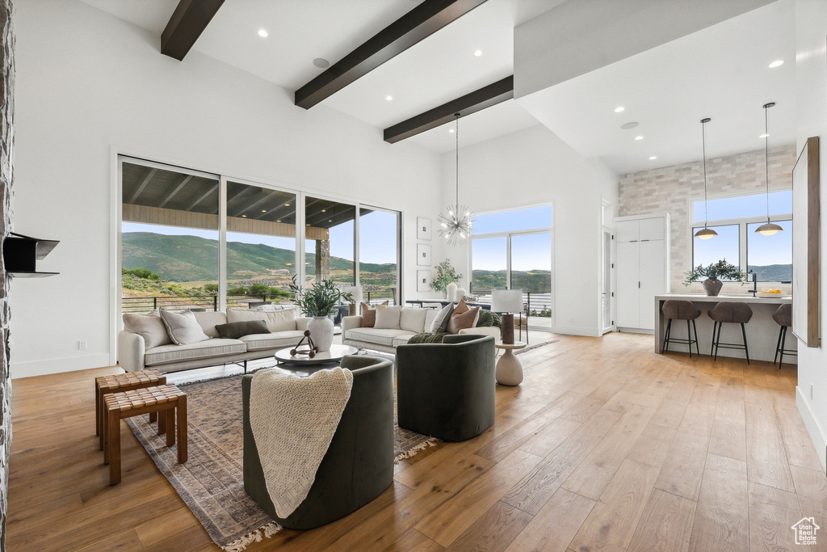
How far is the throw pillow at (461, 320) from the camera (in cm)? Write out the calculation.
Opposite edges: (447, 326), (478, 316)
Real size ≈ 37.4 cm
Apparent size = √((478 − 447)² + (326 − 316)²) = 33 px
Focal length ≈ 370 px
Distance from the camera = focal length × real size / apparent size = 370 × 37.4 / 33 = 419.3 cm
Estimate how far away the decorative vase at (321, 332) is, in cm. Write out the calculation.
Opposite edges: (320, 316), (320, 351)
Real size ≈ 34.6 cm
Apparent size = 351 − 316 = 35 px
Distance from the camera = focal length × real size / apparent size = 370 × 34.6 / 35 = 365.8 cm
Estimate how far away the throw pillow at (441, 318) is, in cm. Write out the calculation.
Opposite edges: (450, 302), (439, 332)
Real size ≈ 36.9 cm
Apparent size = √((450 − 439)² + (332 − 302)²) = 32 px
Distance from the camera = focal length × real size / apparent size = 370 × 36.9 / 32 = 426.7 cm
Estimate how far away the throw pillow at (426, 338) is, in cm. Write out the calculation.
Opposite edges: (409, 339), (443, 338)
Real size ≈ 34.3 cm
Apparent size = √((443 − 409)² + (339 − 338)²) = 34 px
Distance from the camera = focal length × real size / apparent size = 370 × 34.3 / 34 = 373.3 cm
